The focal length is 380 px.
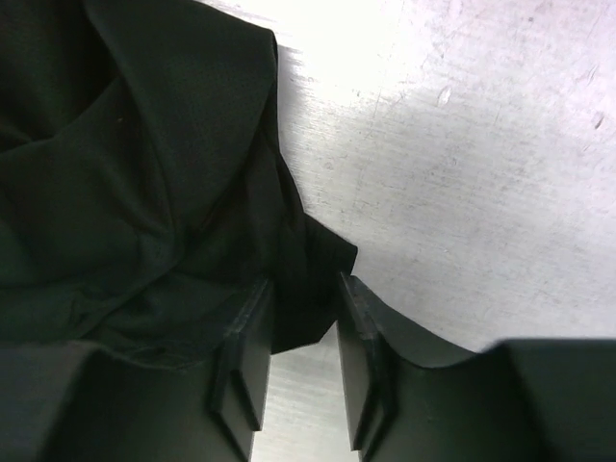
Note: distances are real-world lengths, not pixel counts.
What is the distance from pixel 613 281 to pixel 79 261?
8.16 inches

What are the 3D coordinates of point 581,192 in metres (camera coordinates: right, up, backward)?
(0.101, 0.014, -0.137)

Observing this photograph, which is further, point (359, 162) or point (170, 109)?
point (359, 162)

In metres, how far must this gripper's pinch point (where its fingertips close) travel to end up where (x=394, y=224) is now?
0.043

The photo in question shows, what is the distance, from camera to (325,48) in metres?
0.136

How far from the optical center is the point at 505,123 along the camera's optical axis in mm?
135

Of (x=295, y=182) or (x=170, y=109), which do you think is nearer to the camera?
(x=170, y=109)

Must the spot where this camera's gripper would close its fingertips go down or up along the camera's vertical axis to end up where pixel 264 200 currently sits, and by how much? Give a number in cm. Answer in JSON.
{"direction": "up", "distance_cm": 3.0}

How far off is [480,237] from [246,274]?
0.092 meters

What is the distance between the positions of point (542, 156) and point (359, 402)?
108mm

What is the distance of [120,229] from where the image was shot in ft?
0.472

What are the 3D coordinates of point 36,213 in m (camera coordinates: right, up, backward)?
(-0.101, 0.006, -0.141)

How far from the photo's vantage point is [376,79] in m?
0.137

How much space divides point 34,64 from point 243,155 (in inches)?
2.94

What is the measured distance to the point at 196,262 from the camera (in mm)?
148

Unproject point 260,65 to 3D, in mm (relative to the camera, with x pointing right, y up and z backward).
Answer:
(-15, 55, -127)

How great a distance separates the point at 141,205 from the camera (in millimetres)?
138

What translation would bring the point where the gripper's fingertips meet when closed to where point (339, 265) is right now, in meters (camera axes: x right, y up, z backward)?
(0.016, 0.005, -0.001)

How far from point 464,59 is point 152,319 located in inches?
5.97

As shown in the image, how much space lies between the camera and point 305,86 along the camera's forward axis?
0.140m

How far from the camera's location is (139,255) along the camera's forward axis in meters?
0.146

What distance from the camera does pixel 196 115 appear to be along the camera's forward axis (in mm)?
127

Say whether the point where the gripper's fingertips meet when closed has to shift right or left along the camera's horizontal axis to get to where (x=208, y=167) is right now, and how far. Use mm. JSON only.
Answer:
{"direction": "left", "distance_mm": 31}

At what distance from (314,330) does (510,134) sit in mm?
106
